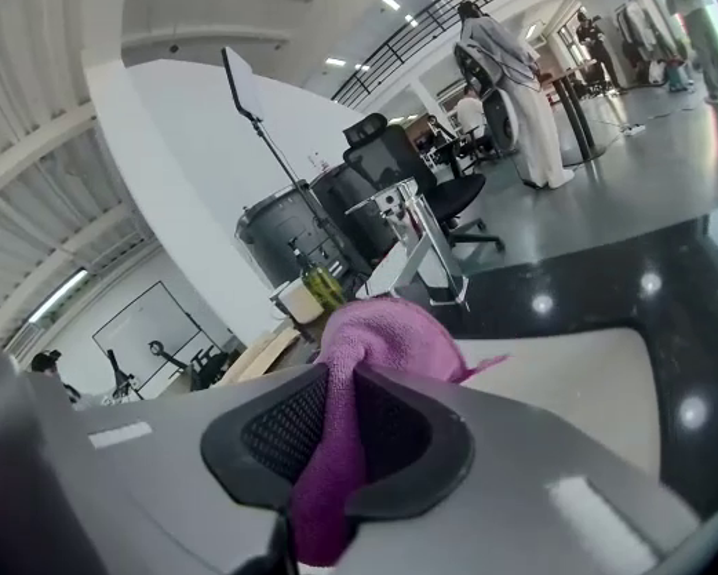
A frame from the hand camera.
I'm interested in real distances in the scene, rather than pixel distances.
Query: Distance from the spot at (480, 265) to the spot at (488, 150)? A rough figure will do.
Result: about 2765 mm
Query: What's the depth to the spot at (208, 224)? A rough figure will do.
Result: about 765 mm
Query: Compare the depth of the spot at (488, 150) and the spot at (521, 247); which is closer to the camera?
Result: the spot at (521, 247)
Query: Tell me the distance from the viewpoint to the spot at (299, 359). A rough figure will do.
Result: about 390 mm
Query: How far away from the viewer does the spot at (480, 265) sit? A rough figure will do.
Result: about 1164 mm
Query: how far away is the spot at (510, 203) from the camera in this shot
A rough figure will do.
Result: about 1453 mm
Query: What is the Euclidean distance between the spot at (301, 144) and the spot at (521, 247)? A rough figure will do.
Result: about 2176 mm
